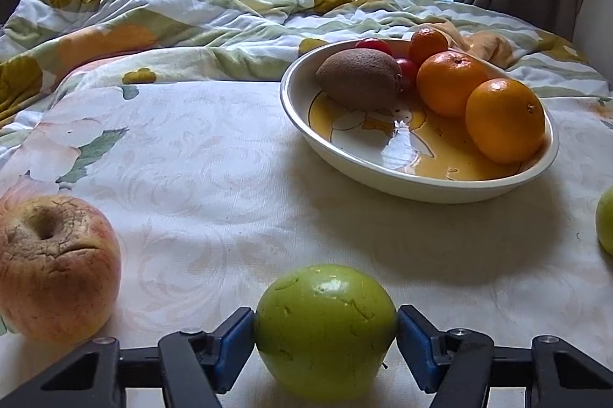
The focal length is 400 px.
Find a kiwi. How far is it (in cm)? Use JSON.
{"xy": [359, 78], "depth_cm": 26.9}
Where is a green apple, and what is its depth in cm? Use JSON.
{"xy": [324, 330], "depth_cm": 12.2}
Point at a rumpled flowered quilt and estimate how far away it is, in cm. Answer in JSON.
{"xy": [138, 21], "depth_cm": 71.9}
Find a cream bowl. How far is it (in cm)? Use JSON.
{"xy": [370, 166], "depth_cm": 20.4}
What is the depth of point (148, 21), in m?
0.729
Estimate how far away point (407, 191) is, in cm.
21.4
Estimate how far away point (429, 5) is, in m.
1.043
